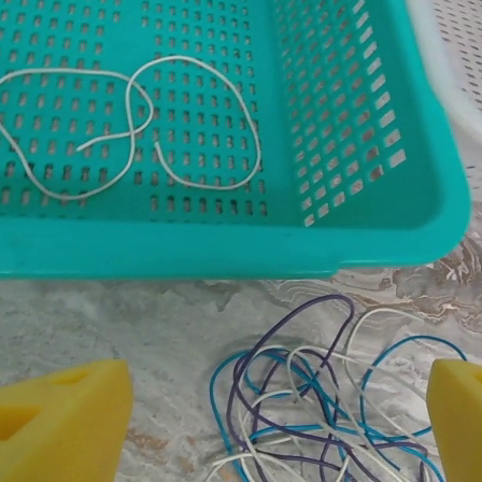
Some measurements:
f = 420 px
From the camera's viewpoint, is the gripper to the left of the teal basket at pixel (359, 185)? Return a boolean.
Answer: true
Would going 8 cm forward leave the gripper's fingertips short of the teal basket at pixel (359, 185)? Return a boolean.
Answer: true
